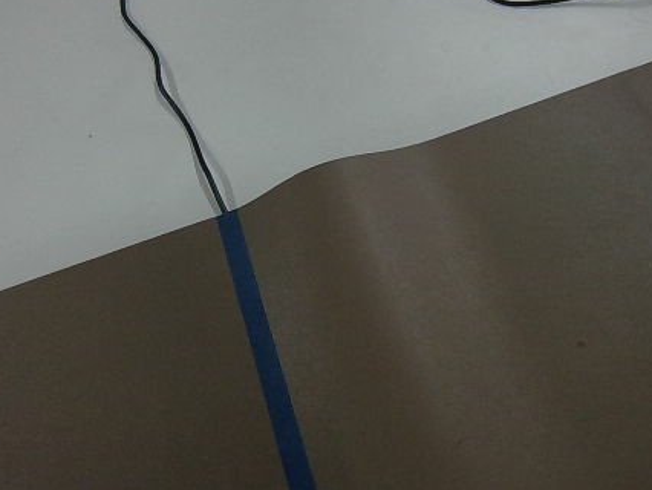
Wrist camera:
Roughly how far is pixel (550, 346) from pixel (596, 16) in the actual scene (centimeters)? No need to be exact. 30
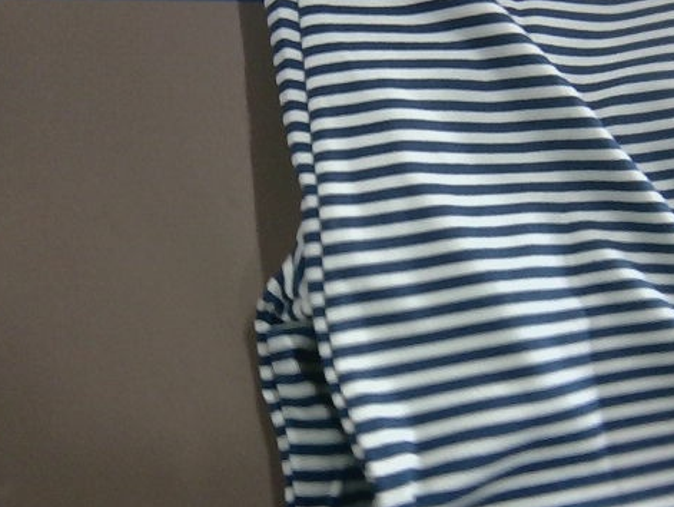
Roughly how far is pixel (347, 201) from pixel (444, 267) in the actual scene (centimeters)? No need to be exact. 3
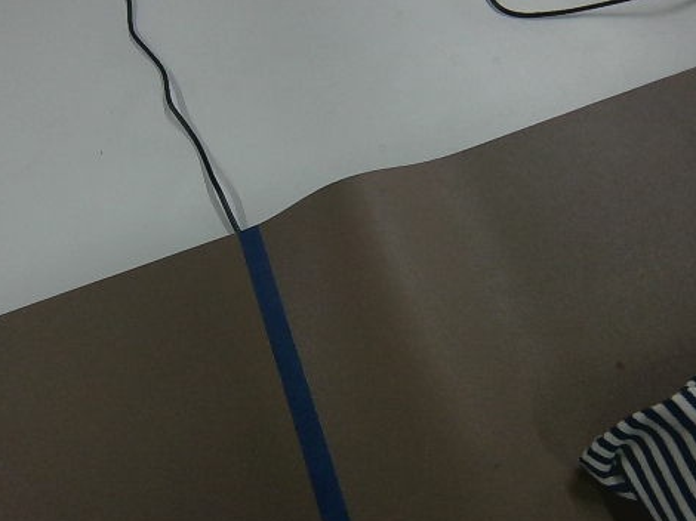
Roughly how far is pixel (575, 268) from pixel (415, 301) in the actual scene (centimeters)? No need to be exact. 7
